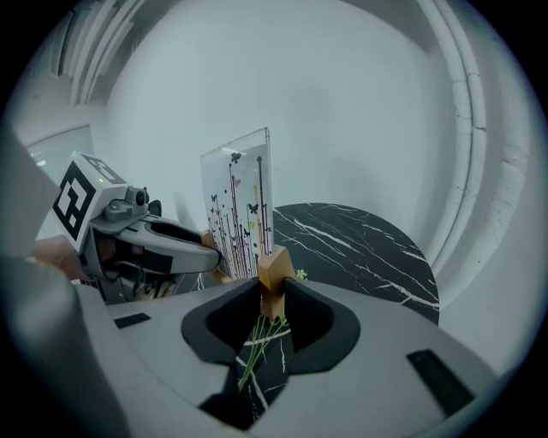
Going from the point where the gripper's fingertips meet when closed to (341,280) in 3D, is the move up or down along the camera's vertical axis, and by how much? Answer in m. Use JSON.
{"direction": "down", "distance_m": 0.097}

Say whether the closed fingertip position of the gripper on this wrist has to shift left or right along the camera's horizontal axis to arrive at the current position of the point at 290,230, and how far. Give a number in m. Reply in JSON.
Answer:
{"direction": "right", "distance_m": 0.071}

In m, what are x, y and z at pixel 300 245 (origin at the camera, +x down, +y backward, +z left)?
(0.093, -0.415, -0.085)

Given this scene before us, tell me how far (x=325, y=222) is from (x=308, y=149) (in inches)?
13.91

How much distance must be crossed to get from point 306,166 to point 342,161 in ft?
0.569

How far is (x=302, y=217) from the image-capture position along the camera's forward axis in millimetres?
566

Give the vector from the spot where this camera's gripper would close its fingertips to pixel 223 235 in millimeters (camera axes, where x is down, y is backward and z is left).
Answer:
(-34, -24, 47)

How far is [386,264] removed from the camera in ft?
0.871

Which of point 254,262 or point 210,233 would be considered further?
point 210,233

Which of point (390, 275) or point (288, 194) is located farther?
point (288, 194)

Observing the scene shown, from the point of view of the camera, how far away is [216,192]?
0.400 feet

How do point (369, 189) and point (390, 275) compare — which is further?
point (369, 189)

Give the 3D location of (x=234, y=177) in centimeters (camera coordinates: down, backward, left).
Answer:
(-3.5, -10.7, 3.5)

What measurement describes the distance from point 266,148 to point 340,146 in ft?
1.926

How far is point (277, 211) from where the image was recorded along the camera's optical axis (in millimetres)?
669

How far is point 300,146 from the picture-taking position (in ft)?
1.856

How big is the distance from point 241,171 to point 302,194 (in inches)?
23.79

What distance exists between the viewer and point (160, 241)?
93 mm

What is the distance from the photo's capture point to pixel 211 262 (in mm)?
122

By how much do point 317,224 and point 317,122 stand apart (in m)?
0.457

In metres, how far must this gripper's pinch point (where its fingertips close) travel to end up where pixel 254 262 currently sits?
0.019

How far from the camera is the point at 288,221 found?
56.6 cm

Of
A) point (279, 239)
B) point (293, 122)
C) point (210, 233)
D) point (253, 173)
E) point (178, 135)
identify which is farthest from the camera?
point (178, 135)

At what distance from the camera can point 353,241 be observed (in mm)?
373

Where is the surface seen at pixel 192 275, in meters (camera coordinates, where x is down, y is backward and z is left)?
(0.193, -0.364, 0.271)

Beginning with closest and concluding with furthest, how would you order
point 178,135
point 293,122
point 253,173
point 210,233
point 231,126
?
point 253,173, point 210,233, point 293,122, point 231,126, point 178,135

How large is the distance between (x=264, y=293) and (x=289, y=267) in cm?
3.3
